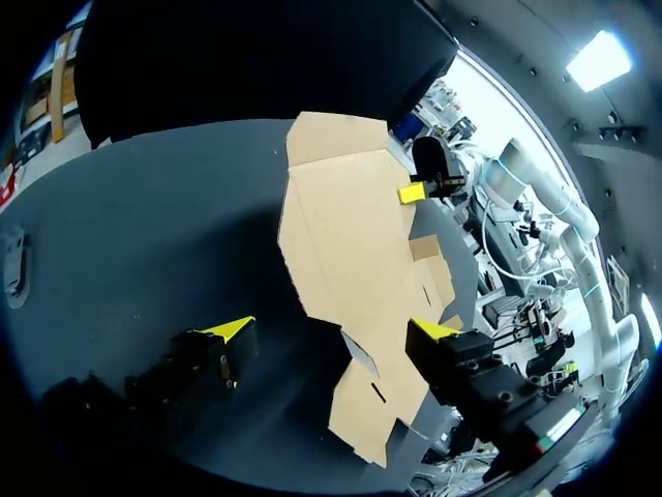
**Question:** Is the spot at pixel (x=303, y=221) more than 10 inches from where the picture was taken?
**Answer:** No.

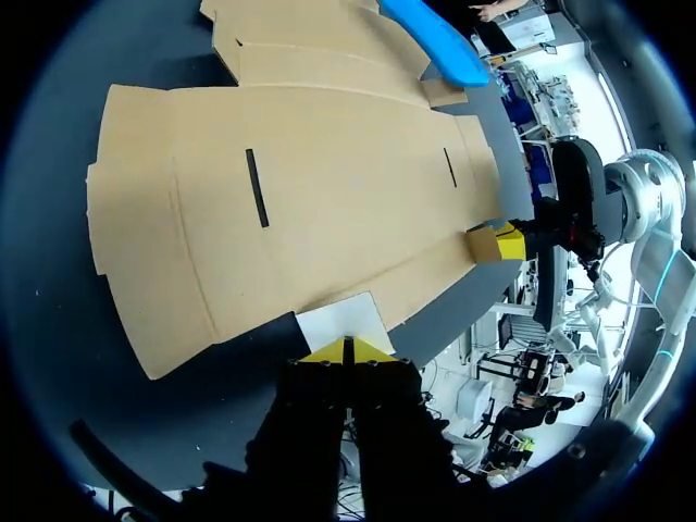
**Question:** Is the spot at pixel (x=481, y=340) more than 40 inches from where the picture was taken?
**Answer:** Yes.

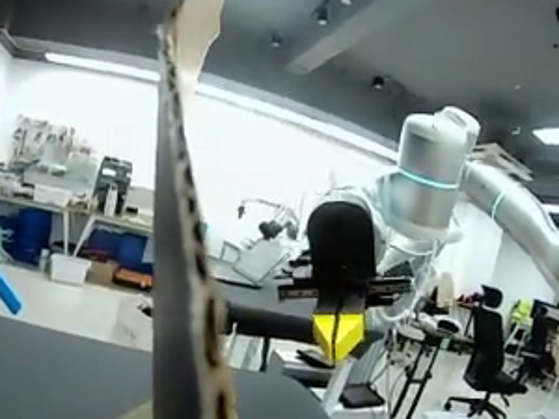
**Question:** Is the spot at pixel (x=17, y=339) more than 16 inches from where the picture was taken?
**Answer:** Yes.

